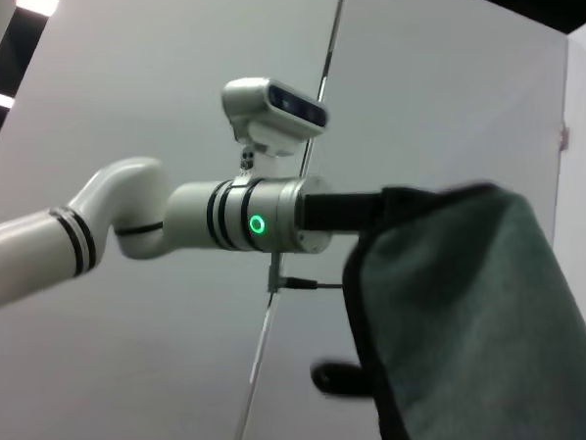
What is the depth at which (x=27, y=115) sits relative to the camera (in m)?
0.781

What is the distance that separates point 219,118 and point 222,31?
0.451 feet

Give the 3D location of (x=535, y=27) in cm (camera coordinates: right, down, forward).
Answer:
(40.4, -32.0, 99.5)

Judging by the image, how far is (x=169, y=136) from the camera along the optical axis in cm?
80.3

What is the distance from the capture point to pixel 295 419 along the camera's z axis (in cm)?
72.2

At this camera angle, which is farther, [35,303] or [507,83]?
[507,83]

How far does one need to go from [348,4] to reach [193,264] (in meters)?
0.468

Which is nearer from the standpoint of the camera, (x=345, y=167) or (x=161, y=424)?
(x=161, y=424)

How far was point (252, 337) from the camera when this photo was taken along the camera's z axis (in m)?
0.741

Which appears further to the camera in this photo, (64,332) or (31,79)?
(31,79)

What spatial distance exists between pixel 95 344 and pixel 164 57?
1.316ft

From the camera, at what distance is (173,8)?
860 mm

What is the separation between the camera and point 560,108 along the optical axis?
3.168 ft

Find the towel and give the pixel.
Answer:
(470, 320)

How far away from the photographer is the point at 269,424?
714mm

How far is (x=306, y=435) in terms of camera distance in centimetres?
72.0

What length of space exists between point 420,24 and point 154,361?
2.100 feet

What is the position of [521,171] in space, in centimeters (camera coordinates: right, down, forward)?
(35.1, -7.5, 91.3)
